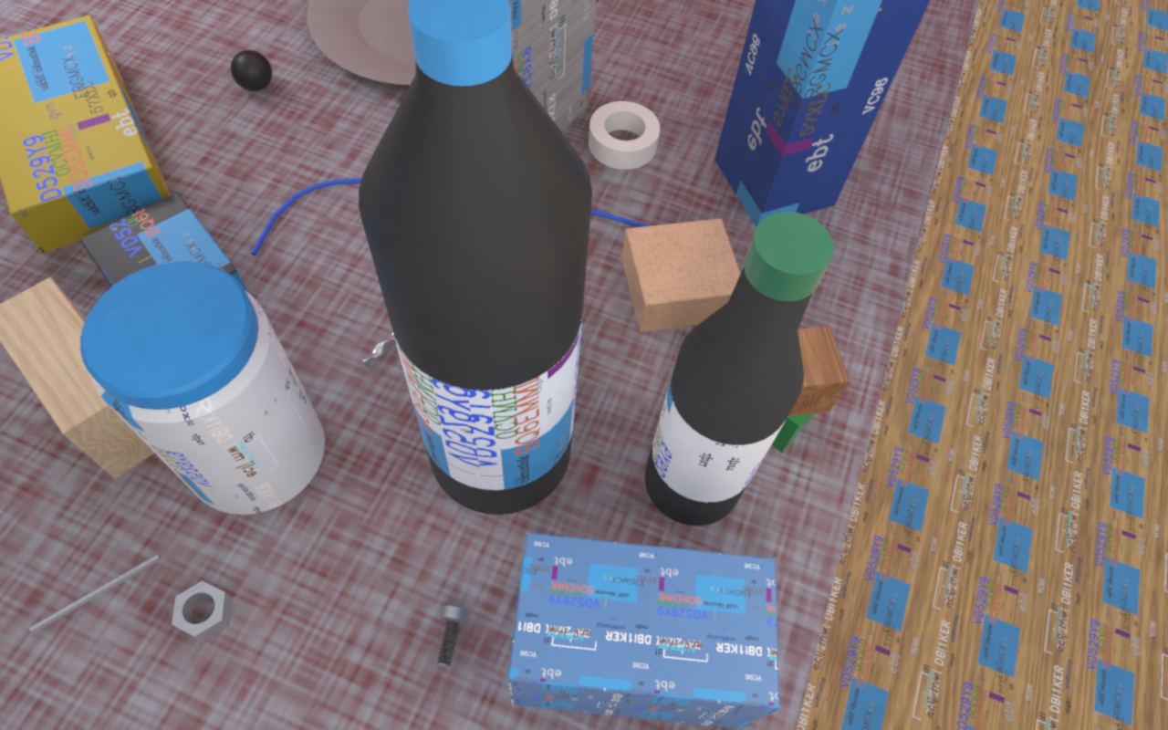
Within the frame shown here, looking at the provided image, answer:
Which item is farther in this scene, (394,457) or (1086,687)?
(1086,687)

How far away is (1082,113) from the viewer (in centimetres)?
186.8

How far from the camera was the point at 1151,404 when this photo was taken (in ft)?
4.864

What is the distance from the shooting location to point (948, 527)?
134.3 cm

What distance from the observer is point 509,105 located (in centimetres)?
26.2

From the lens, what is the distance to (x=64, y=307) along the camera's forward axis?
1.549 ft

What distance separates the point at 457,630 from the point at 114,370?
21.5 centimetres

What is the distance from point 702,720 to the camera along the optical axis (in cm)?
42.0

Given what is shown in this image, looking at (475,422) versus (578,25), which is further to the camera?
(578,25)

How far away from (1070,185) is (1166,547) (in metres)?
0.799

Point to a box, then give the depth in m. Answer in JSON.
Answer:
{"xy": [678, 272], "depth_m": 0.543}

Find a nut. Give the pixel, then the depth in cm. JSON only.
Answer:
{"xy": [192, 600], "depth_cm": 44.6}

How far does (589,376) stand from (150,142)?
1.272ft

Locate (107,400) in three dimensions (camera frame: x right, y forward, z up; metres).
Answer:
(-0.219, 0.375, -0.016)

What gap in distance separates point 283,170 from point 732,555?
1.443ft

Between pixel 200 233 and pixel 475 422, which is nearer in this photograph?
pixel 475 422

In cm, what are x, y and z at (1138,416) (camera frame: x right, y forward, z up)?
(99.6, 146.9, -9.3)

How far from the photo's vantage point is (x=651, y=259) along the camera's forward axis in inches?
21.56

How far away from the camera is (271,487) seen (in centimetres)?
45.7
